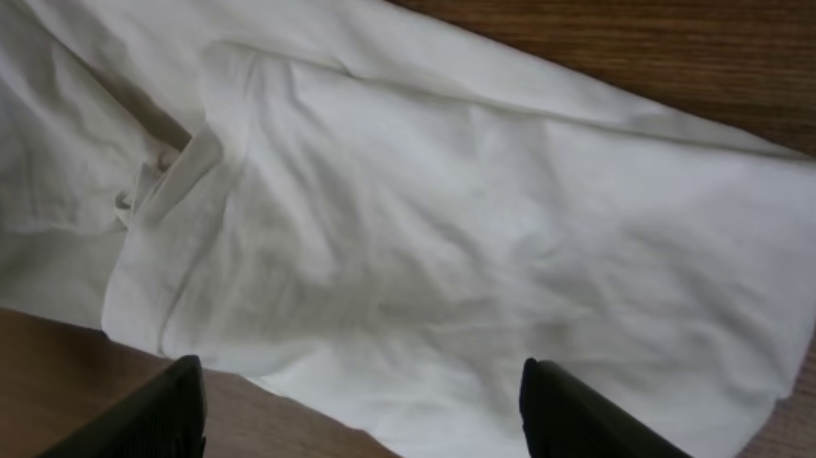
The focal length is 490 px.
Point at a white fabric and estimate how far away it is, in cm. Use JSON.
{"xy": [430, 212], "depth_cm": 18.9}
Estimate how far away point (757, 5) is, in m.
0.15
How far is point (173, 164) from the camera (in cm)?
21.6
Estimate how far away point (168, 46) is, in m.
0.21
